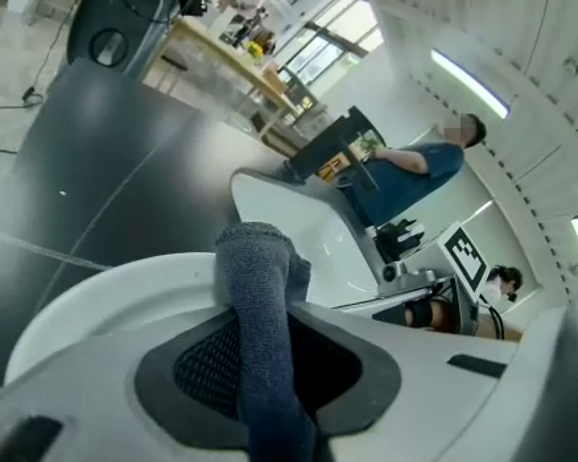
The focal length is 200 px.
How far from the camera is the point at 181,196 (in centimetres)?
14.8

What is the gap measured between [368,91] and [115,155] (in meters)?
5.069

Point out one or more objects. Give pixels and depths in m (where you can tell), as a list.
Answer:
- white plate (85, 314)
- cloth (259, 314): 0.082 m

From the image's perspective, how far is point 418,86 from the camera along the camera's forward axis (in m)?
3.143

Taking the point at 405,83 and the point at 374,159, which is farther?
the point at 405,83

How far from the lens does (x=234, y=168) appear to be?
0.772 ft

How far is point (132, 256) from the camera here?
96 millimetres

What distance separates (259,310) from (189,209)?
0.359ft

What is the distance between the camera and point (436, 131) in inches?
127.83

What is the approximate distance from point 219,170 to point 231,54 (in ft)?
4.603

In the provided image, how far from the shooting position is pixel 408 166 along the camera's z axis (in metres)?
1.085

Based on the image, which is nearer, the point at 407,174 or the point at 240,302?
the point at 240,302

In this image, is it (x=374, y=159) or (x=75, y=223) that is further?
(x=374, y=159)

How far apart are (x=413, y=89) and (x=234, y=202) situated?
4.880 m

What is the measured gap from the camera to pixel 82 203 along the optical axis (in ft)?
0.261

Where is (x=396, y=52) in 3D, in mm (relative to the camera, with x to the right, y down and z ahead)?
(2076, -3055, 2585)

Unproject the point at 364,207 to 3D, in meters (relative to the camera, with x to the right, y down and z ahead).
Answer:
(0.483, -0.139, 1.252)

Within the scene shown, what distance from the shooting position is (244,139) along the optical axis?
0.995 ft
